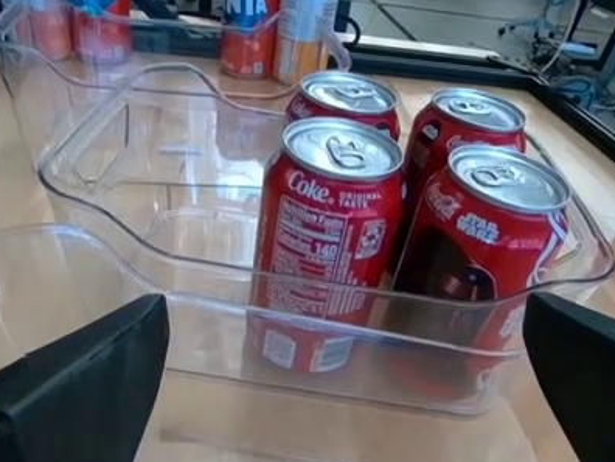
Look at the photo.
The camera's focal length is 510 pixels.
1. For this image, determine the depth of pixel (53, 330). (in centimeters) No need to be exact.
28
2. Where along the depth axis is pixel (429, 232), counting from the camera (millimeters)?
237
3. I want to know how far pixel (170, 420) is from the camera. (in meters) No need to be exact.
0.25
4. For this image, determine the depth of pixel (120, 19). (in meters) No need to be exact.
0.59
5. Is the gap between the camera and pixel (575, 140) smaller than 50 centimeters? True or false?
false
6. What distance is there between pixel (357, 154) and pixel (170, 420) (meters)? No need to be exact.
0.16
